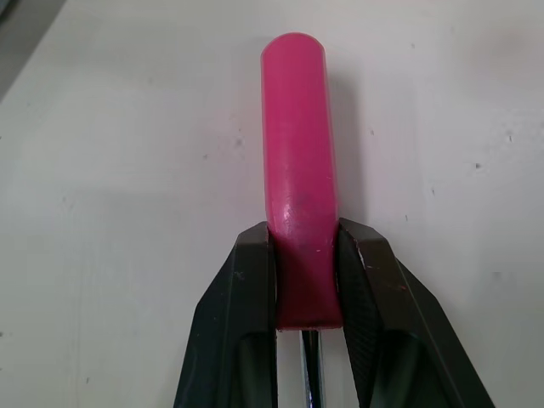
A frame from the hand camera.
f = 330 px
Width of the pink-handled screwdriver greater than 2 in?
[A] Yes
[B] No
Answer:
B
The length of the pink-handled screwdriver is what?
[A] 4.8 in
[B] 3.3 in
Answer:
B
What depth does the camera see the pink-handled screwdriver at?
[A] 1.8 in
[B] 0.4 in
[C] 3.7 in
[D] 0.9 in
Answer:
C
